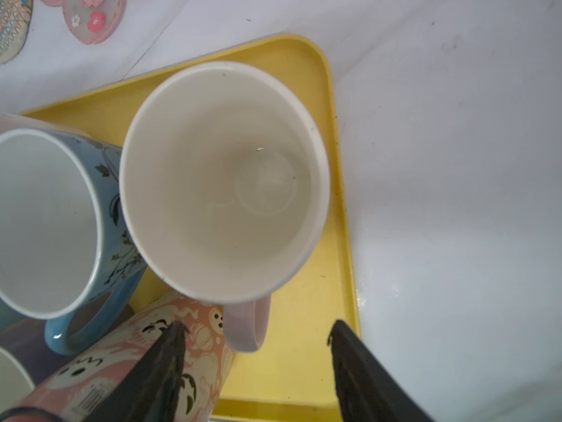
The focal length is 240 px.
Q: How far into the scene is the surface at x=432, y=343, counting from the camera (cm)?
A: The camera is 18.3 cm from the surface at x=432, y=343.
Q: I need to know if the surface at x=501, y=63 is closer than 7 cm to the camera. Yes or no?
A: no
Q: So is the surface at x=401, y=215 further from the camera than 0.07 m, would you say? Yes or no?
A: yes
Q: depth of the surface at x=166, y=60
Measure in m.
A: The depth is 0.183 m.
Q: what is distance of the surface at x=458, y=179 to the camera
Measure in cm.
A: 16.8 cm.
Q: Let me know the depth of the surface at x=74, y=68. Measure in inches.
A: That's 7.7 in.
